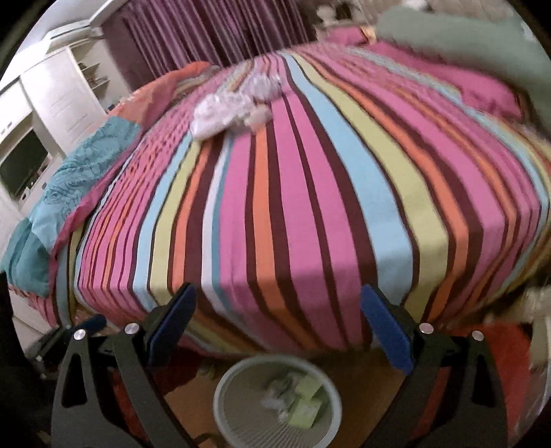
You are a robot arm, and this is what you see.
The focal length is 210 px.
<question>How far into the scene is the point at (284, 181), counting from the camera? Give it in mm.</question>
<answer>The depth is 212 millimetres.</answer>
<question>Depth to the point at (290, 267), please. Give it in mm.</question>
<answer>Approximately 165 millimetres.</answer>
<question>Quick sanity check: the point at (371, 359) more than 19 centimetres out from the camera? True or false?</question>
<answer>true</answer>
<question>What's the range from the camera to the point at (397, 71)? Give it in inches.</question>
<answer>Approximately 13.7 inches.</answer>
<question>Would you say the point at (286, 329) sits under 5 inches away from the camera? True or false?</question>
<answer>false</answer>
